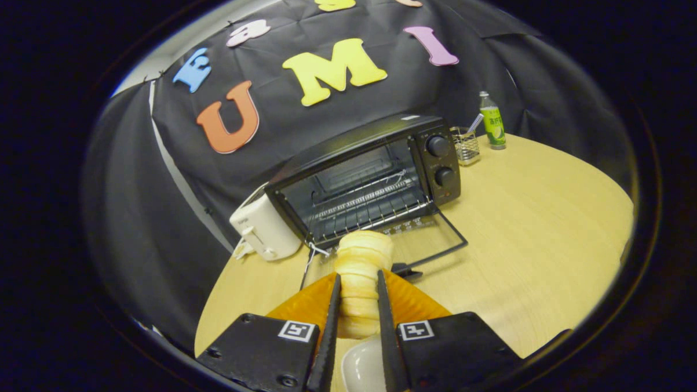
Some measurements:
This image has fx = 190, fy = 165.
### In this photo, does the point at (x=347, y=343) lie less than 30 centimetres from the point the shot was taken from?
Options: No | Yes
Yes

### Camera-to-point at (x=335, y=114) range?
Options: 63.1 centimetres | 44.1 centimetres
63.1 centimetres

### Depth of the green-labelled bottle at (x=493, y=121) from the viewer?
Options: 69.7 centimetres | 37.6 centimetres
37.6 centimetres

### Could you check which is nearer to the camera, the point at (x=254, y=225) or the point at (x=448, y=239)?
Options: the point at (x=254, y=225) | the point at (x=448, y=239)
the point at (x=448, y=239)

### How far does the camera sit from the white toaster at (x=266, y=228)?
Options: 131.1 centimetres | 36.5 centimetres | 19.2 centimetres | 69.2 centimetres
36.5 centimetres

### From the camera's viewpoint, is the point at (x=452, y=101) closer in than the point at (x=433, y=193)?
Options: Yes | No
No

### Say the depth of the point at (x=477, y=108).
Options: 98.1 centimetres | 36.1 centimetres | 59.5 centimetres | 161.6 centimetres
59.5 centimetres

